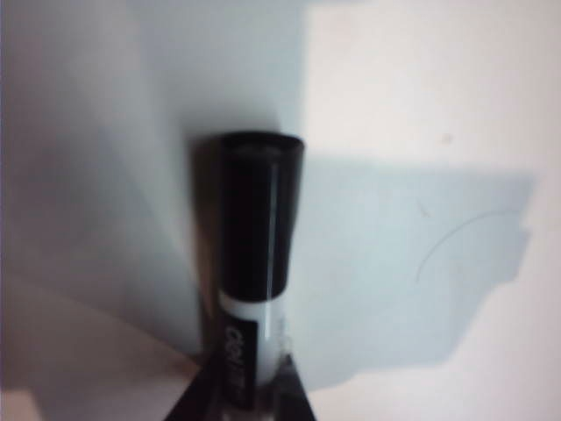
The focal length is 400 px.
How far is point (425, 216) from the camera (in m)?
0.101
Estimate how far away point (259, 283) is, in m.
0.076
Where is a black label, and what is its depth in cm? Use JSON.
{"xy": [240, 332], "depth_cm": 8.1}
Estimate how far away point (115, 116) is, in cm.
7.1
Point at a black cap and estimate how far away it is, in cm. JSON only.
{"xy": [259, 161], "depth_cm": 6.7}
